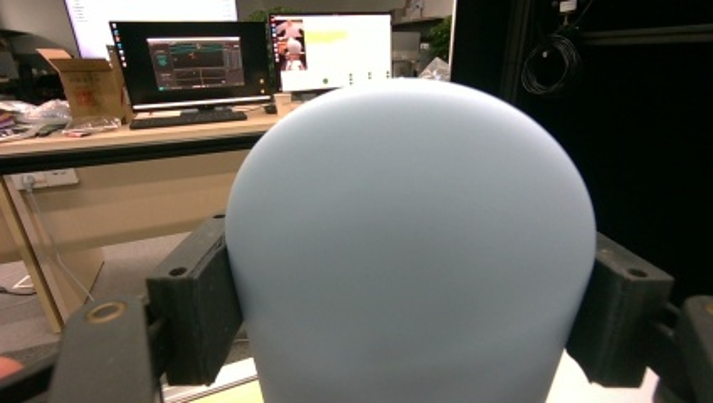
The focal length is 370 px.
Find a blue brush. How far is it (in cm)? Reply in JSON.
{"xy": [412, 244], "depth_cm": 6.6}
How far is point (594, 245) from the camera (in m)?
0.073
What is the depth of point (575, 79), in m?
1.074
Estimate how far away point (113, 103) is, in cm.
147.1
